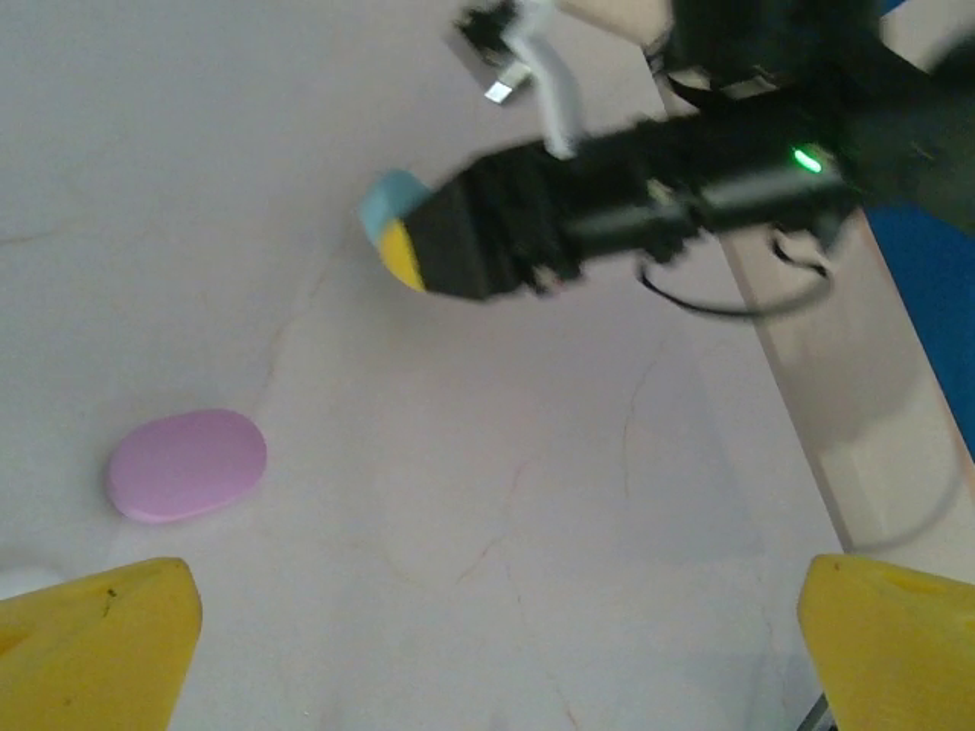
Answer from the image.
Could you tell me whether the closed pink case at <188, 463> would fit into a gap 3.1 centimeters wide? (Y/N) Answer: N.
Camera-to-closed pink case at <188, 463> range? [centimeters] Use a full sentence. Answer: From where the picture was taken, the closed pink case at <188, 463> is about 23.6 centimeters away.
